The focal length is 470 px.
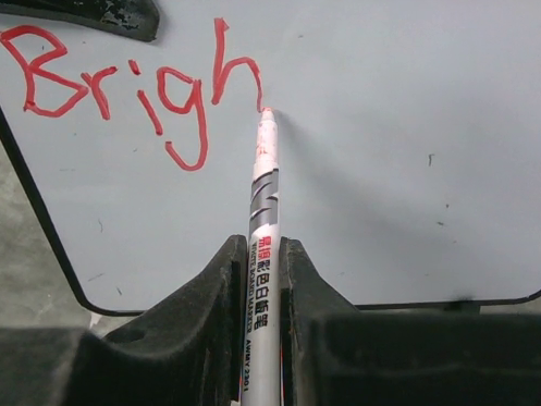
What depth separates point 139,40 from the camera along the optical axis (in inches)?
6.78

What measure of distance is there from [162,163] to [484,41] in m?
0.143

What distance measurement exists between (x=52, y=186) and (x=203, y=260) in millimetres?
86

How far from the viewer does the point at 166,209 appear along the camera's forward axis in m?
0.236

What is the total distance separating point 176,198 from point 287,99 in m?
0.076

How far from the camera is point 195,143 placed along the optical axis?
0.679 feet

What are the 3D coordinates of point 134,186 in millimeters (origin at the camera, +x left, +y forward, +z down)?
(64, 225, -8)

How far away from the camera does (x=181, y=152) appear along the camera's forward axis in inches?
8.30

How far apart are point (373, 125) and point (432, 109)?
26mm

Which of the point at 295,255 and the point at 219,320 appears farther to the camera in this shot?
the point at 295,255

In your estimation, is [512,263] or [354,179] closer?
[354,179]

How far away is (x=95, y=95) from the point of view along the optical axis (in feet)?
0.619

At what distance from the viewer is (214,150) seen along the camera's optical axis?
0.210 meters

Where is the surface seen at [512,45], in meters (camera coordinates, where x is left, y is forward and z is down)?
(-0.094, 0.178, -0.061)

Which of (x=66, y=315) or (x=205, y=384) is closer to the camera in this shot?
(x=205, y=384)

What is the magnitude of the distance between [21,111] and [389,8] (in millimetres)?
150

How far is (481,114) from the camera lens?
0.659 feet

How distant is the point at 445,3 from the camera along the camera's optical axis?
0.166 meters

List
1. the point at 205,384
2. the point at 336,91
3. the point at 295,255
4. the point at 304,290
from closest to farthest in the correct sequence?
1. the point at 205,384
2. the point at 304,290
3. the point at 295,255
4. the point at 336,91

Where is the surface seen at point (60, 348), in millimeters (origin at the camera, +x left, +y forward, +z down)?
(17, 38, 12)

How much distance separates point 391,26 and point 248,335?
0.399 ft

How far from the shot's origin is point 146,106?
7.60 inches

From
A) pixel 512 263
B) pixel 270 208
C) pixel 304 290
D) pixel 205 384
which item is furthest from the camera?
pixel 512 263
